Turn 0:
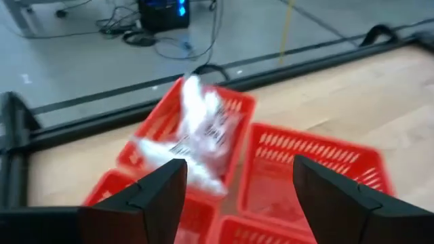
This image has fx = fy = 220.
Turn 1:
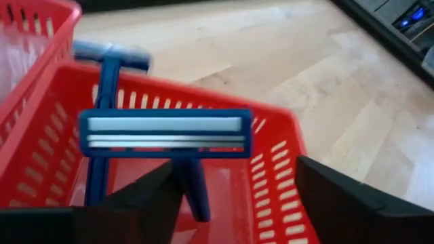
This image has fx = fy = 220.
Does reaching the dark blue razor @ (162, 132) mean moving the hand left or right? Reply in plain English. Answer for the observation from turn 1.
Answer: To reach the dark blue razor @ (162, 132), the hand has to go left.
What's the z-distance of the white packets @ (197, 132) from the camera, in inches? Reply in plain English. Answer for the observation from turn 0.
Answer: The estimated depth of the white packets @ (197, 132) from the camera is 8.7 in.
